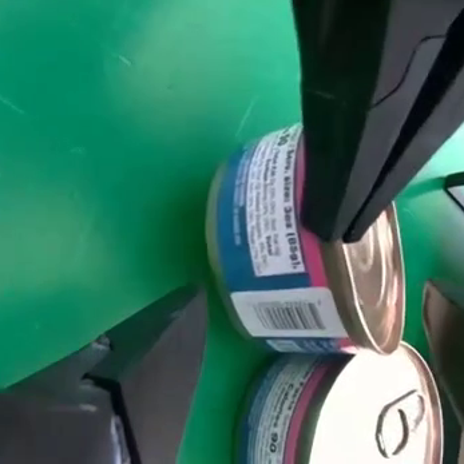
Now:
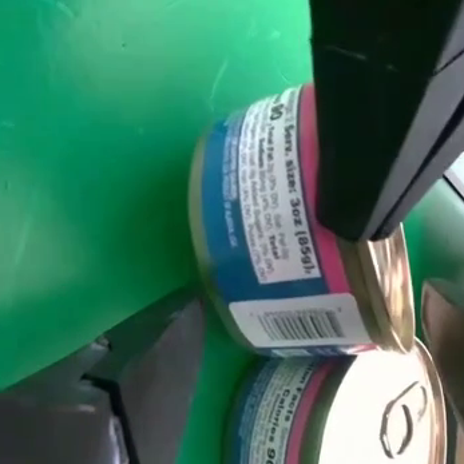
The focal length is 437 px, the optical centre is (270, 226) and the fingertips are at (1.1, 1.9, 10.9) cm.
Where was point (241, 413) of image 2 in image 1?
[251, 405]
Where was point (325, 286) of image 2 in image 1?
[308, 280]
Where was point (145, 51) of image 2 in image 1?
[185, 92]
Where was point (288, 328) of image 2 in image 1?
[278, 318]
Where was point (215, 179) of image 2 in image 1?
[229, 190]
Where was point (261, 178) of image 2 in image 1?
[264, 189]
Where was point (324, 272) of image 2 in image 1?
[307, 267]
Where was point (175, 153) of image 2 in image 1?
[206, 174]
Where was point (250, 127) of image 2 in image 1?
[261, 151]
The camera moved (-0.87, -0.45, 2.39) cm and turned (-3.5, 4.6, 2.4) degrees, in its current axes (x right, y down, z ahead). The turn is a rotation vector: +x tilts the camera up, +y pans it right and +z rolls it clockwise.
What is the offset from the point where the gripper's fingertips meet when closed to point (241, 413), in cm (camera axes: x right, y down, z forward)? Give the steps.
In image 1: (251, 405)
Lens distortion: small
Without the rotation = (251, 405) rotated by (3.5, -4.6, -2.4) degrees = (223, 377)
Parallax in y = 377 - 413 = -36 px
Pixels from centre = 377 - 226 = 151 px
Depth = (focal length * move down - pixels from centre * move ahead) / parallax = (437 * (-0.45) - 151 * 2.39) / (-36) = (-196.65 - 360.89) / (-36) = -557.54 / (-36) = 15.5 cm
Right of the camera = (x - centre x) * depth / focal length = (241 - 270) * 15.5 / 437 = -1.0 cm
Down from the camera = (y - centre y) * depth / focal length = (413 - 226) * 15.5 / 437 = 6.6 cm
Offset = (right, down, depth) - fingertips = (-1.0, 6.6, 15.5) - (1.1, 1.9, 10.9) = (-2.1, 4.7, 4.6) cm
Would the fingertips close on that exact spot? no
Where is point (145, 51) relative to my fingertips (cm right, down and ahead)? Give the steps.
In image 1: (185, 92)
Lens distortion: small
Without the rotation = (185, 92) rotated by (3.5, -4.6, -2.4) degrees = (139, 64)
Parallax in y = 64 - 51 = 13 px
Pixels from centre = 64 - 226 = -162 px
Depth = (focal length * move down - pixels from centre * move ahead) / parallax = (437 * (-0.45) - (-162) * 2.39) / 13 = (-196.65 - (-387.18)) / 13 = 190.53 / 13 = 14.7 cm
Right of the camera = (x - centre x) * depth / focal length = (145 - 270) * 14.7 / 437 = -4.2 cm
Down from the camera = (y - centre y) * depth / focal length = (51 - 226) * 14.7 / 437 = -5.9 cm
Offset = (right, down, depth) - fingertips = (-4.2, -5.9, 14.7) - (1.1, 1.9, 10.9) = (-5.3, -7.8, 3.8) cm
Would the fingertips close on that exact spot? no
